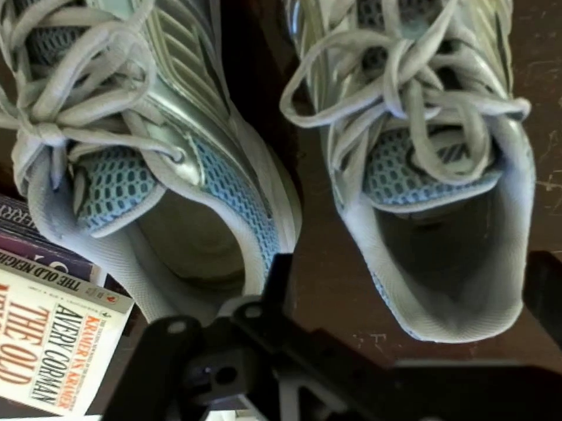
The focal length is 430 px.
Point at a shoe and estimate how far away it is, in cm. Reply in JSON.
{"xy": [403, 71], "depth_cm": 12.5}
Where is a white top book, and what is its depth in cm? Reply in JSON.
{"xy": [38, 320], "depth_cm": 26.1}
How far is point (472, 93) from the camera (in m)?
0.13
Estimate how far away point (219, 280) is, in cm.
24.4
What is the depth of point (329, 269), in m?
0.30
